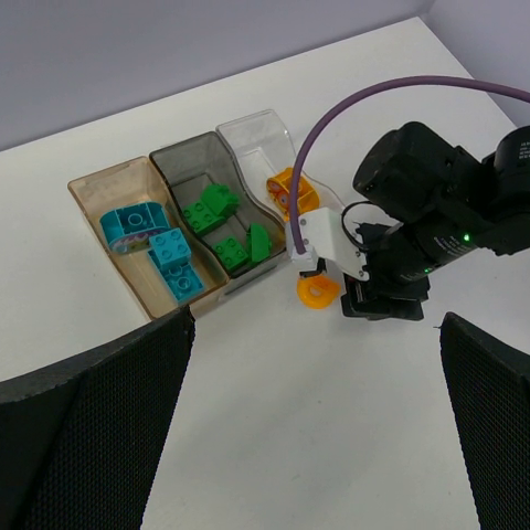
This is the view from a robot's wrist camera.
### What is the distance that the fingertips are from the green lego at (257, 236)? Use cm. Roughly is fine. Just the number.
35

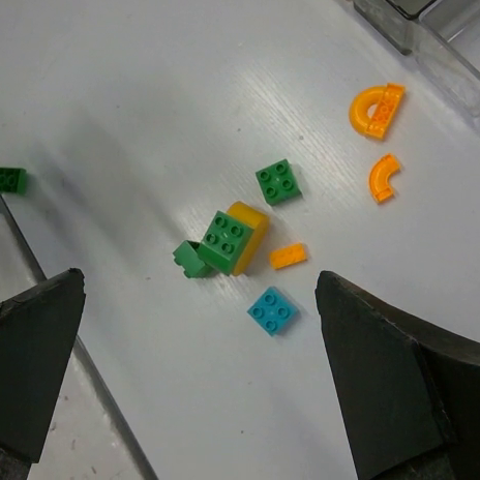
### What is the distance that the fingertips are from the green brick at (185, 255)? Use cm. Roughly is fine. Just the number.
23

